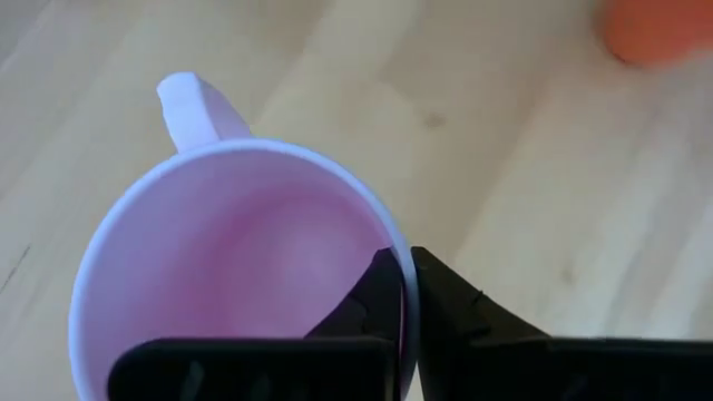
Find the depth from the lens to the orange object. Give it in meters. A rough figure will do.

The depth of the orange object is 0.21 m.

